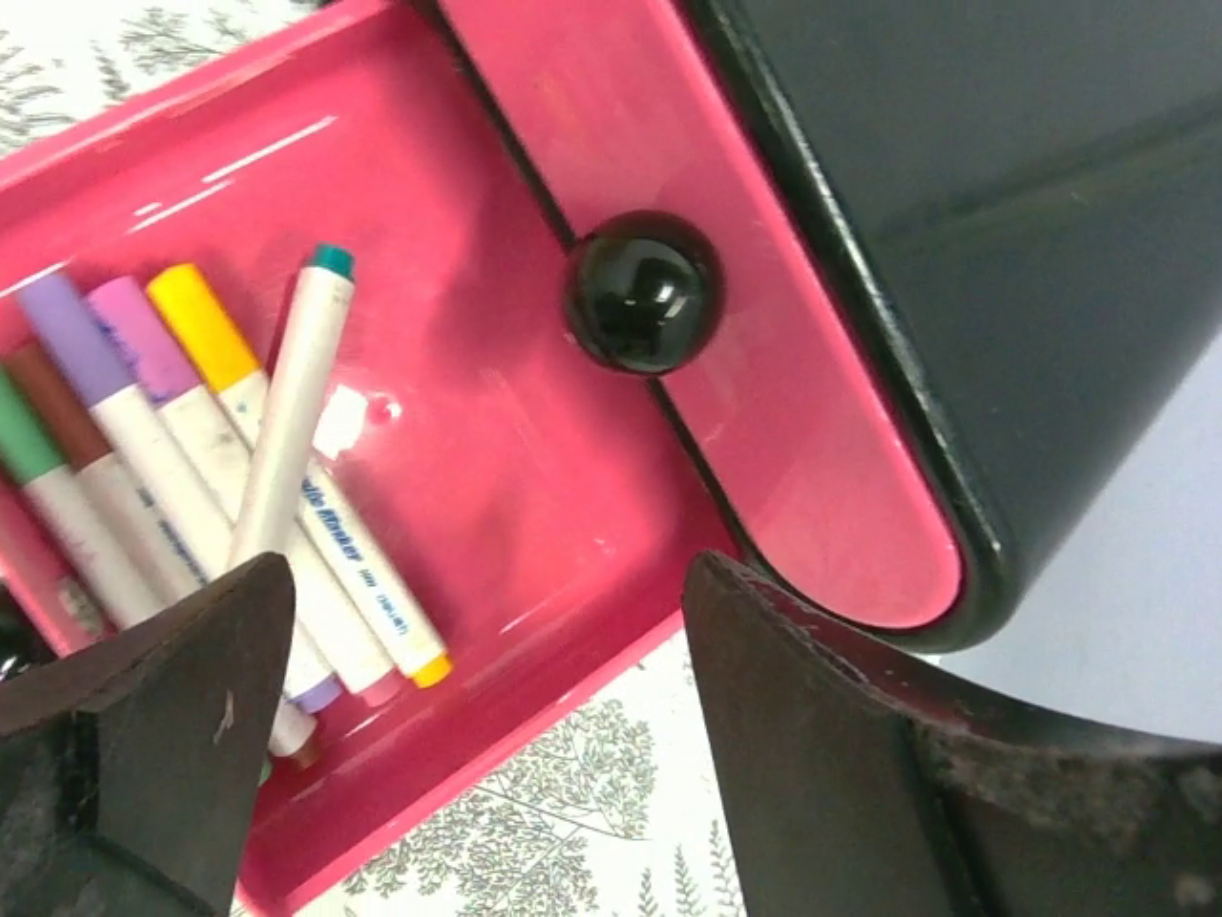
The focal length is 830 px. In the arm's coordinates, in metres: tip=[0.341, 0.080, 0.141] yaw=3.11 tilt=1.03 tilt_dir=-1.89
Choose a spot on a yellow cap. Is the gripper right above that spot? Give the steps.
Yellow cap: at (193, 314)
Where the gripper would land: (371, 562)
Error right in the image ≈ -0.046 m
Error up in the image ≈ 0.060 m
Image right, in the arm's axes = (cos(yaw), sin(yaw)) = (cos(3.11), sin(3.11)) = (-1.000, 0.032)
Image up, in the arm's axes = (-sin(yaw), cos(yaw)) = (-0.032, -1.000)
Move = error right * image right + error up * image up = -0.046 * (-1.000, 0.032) + 0.060 * (-0.032, -1.000) = (0.044, -0.061) m
New position = tip + move = (0.341, 0.080) + (0.044, -0.061) = (0.385, 0.019) m
Distance to move = sqrt(0.044^2 + (-0.061)^2) = 0.075 m
Lined up (within 0.02 m)? 0.075 >= 0.02, so no
